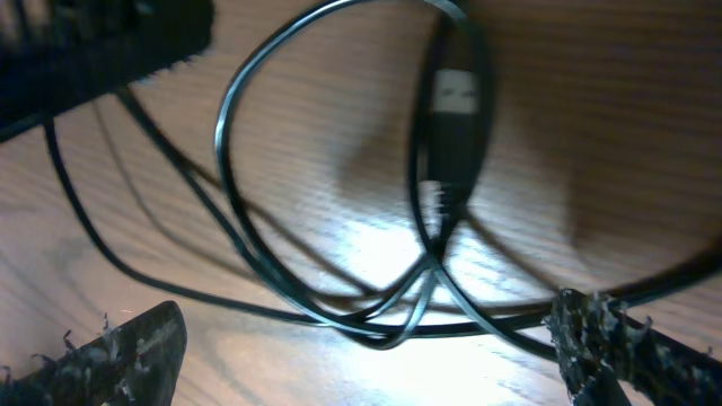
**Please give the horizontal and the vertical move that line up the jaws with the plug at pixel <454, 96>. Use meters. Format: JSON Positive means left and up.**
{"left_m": -0.030, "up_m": 0.054}

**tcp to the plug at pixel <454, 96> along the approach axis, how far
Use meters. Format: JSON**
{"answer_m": 0.046}

